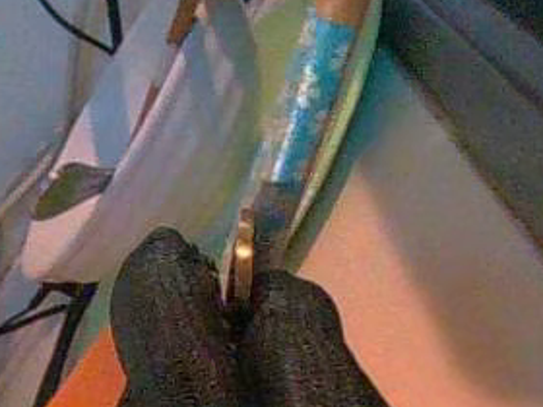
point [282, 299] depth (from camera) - 3.5 inches
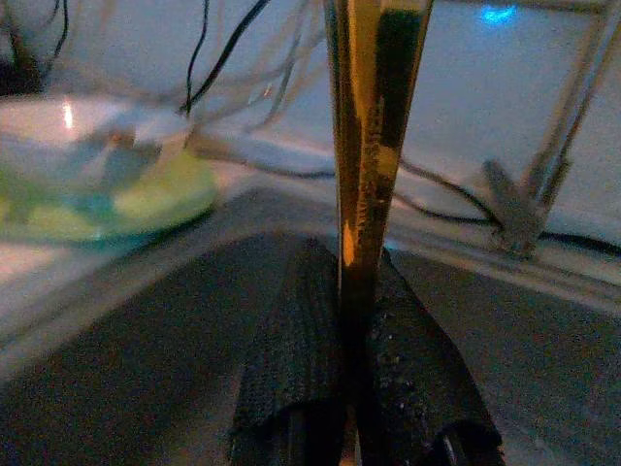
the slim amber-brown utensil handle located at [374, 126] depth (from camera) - 2.3 inches
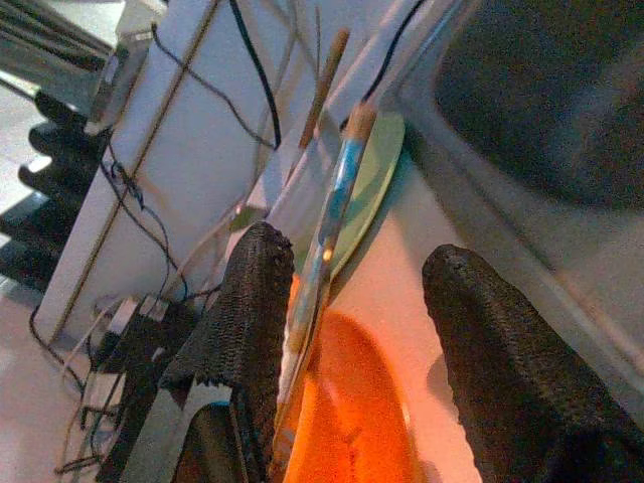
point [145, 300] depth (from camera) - 22.7 inches
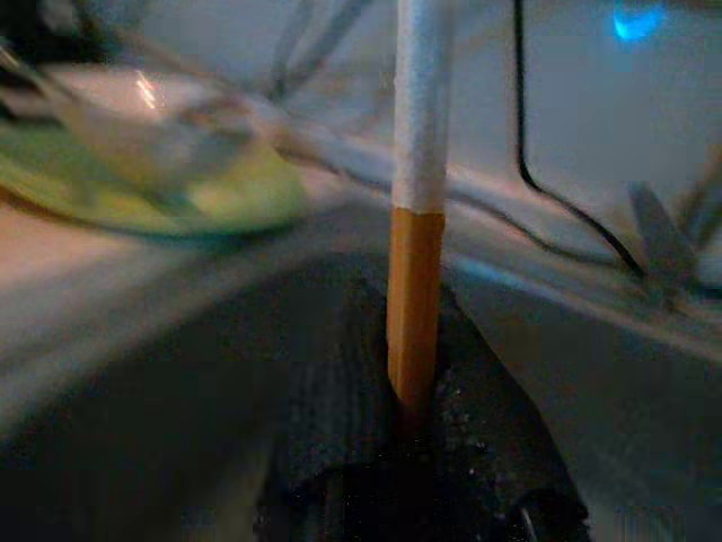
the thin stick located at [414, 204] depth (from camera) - 2.6 inches
